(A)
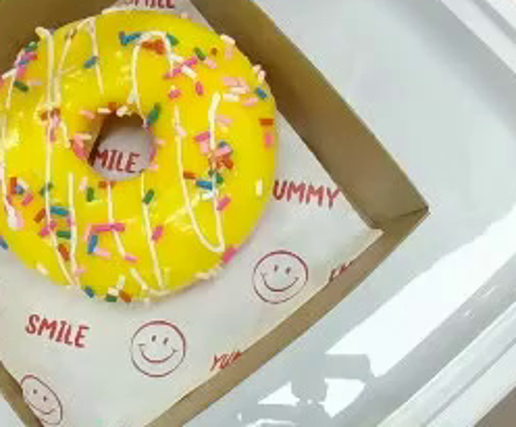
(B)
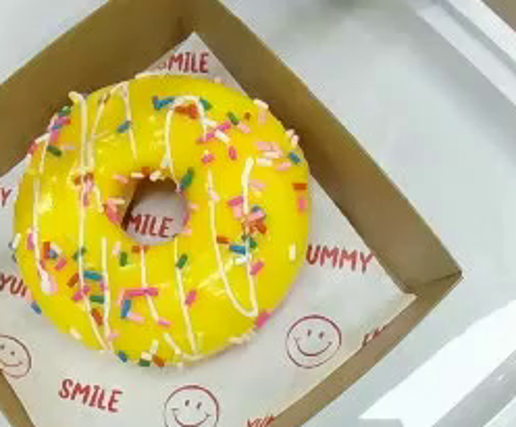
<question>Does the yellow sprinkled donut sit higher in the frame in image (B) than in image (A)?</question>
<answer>no</answer>
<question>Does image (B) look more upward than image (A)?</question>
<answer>yes</answer>
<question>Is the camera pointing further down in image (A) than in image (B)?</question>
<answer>yes</answer>
